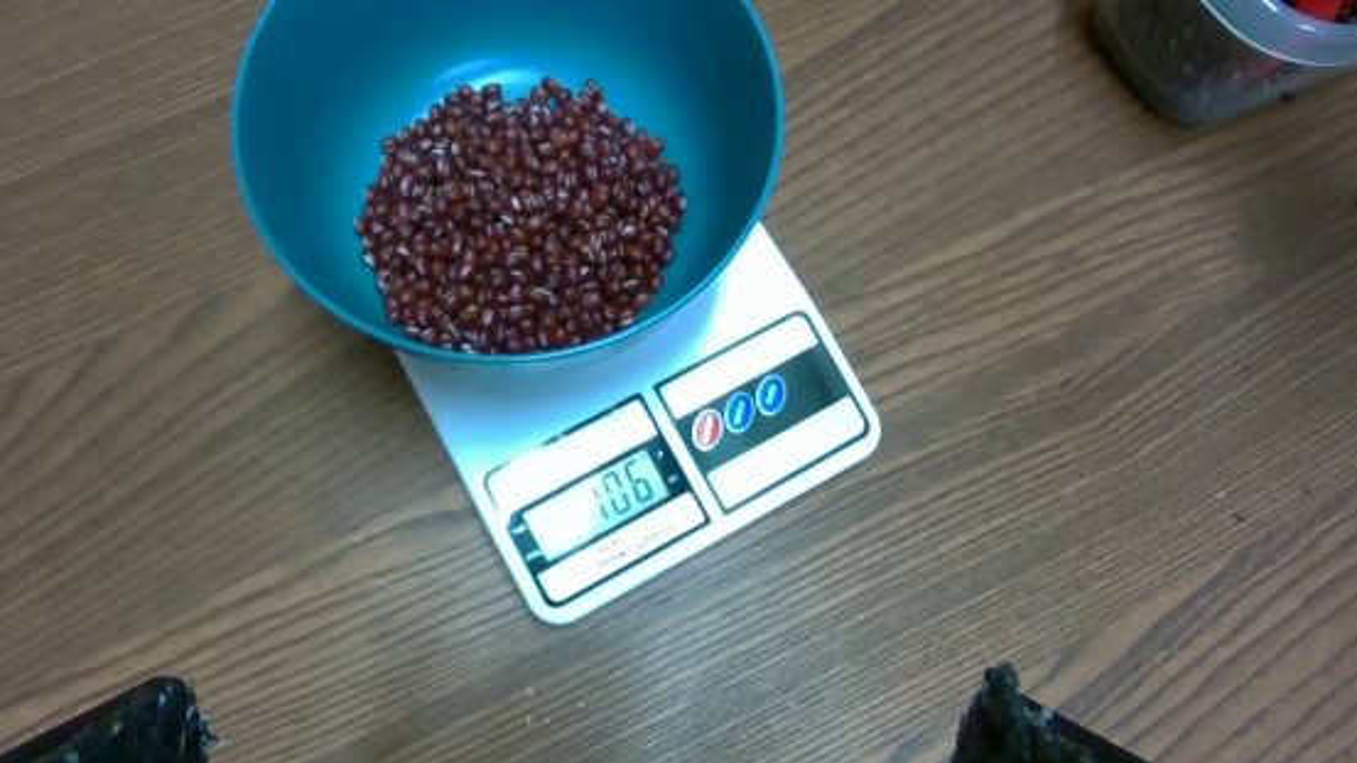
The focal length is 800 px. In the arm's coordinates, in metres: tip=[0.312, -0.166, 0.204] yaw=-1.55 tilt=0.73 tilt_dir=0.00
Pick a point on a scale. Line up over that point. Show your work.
Scale: at (786, 442)
Going straight down, the gripper lands at: (577, 687)
Gap right in the picture: about 0.079 m
Gap up in the picture: about 0.090 m
Picture right, in the arm's axes = (cos(yaw), sin(yaw)) = (cos(-1.55), sin(-1.55)) = (0.021, -1.000)
Picture up, in the arm's axes = (-sin(yaw), cos(yaw)) = (1.000, 0.021)
Move = gap right * picture right + gap up * picture up = 0.079 * (0.021, -1.000) + 0.090 * (1.000, 0.021) = (0.092, -0.077) m
Target = tip + move = (0.312, -0.166) + (0.092, -0.077) = (0.404, -0.243) m
Length of the move = sqrt(0.092^2 + (-0.077)^2) = 0.120 m
Lined up before moving (within 0.02 m)? 0.120 >= 0.02, so no
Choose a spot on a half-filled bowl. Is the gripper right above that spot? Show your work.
Half-filled bowl: at (298, 123)
Going straight down, the gripper lands at: (577, 687)
Gap right in the picture: about -0.096 m
Gap up in the picture: about 0.181 m
Picture right, in the arm's axes = (cos(yaw), sin(yaw)) = (cos(-1.55), sin(-1.55)) = (0.021, -1.000)
Picture up, in the arm's axes = (-sin(yaw), cos(yaw)) = (1.000, 0.021)
Move = gap right * picture right + gap up * picture up = -0.096 * (0.021, -1.000) + 0.181 * (1.000, 0.021) = (0.179, 0.100) m
Target = tip + move = (0.312, -0.166) + (0.179, 0.100) = (0.491, -0.066) m
Length of the move = sqrt(0.179^2 + 0.100^2) = 0.205 m
Lined up (within 0.02 m)? 0.205 >= 0.02, so no
